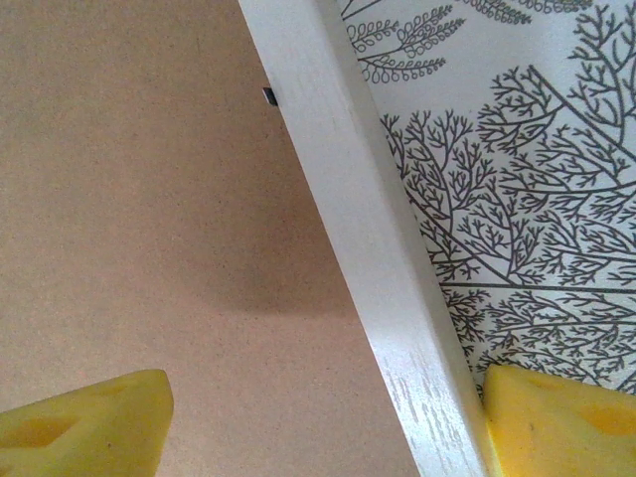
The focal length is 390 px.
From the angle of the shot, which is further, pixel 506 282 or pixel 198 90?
pixel 198 90

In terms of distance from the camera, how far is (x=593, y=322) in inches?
3.13

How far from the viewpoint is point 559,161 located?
75 mm

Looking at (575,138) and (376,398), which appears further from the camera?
(376,398)

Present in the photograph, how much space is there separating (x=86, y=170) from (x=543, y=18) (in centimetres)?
14.4

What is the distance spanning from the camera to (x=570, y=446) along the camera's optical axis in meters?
0.062

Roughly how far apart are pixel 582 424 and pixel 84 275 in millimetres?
168

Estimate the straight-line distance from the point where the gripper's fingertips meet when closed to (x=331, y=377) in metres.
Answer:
0.021

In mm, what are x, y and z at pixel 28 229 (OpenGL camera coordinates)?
(-127, 4, -166)

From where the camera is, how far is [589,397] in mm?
72

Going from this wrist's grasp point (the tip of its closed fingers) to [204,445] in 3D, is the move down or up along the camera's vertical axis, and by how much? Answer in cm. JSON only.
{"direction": "down", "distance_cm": 4.4}

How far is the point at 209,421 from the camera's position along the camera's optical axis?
0.143 metres

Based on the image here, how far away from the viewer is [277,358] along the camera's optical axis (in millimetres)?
121

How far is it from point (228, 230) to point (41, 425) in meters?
0.064

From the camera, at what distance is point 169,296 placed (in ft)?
0.446

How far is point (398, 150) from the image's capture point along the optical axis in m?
0.089

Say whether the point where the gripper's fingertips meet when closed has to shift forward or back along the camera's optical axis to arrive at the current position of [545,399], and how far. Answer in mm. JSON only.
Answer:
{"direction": "back", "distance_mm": 22}

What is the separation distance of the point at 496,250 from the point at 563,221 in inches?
0.56

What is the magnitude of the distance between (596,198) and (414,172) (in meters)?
0.036

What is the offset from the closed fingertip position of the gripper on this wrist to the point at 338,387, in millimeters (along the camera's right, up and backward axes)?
(4, -8, -20)

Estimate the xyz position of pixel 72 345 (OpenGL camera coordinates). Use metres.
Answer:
(-0.113, -0.049, -0.174)

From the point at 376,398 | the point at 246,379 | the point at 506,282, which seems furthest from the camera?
the point at 246,379

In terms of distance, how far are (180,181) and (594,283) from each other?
111 millimetres

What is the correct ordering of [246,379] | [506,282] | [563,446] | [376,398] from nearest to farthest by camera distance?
[563,446], [506,282], [376,398], [246,379]

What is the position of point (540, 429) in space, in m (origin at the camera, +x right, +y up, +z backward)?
(0.040, -0.035, -0.070)

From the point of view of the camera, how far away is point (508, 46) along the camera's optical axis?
2.93 inches

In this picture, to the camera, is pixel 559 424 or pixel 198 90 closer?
pixel 559 424
